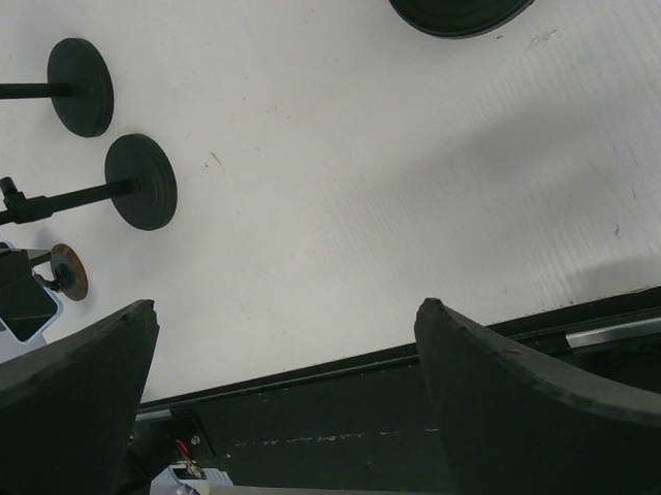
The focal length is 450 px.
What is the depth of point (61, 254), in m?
0.686
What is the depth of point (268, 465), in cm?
56.0
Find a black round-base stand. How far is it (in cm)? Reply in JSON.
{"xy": [76, 64], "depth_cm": 50.9}
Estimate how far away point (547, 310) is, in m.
0.316
